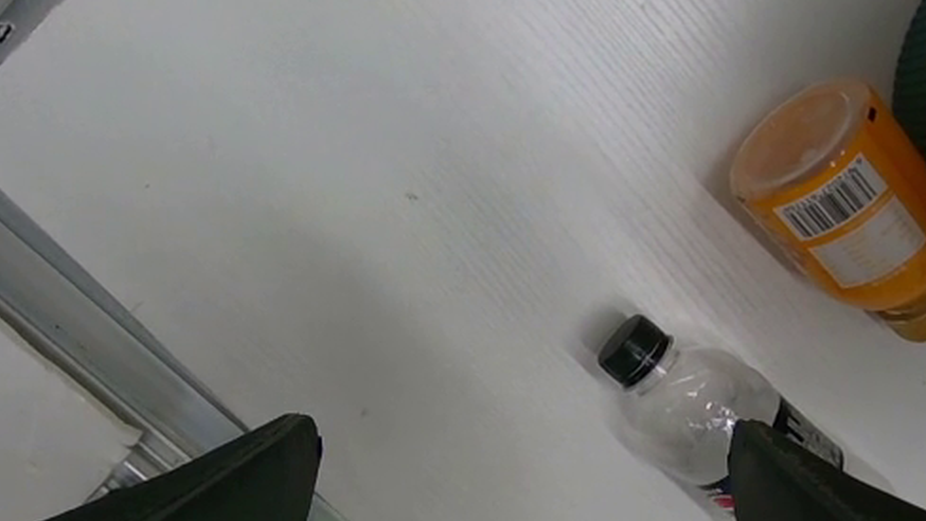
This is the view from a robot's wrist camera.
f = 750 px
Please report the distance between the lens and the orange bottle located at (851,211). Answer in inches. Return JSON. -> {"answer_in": 10.9}
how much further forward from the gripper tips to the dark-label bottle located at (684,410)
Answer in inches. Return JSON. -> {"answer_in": 4.1}
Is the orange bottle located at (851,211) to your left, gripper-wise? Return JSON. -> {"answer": false}
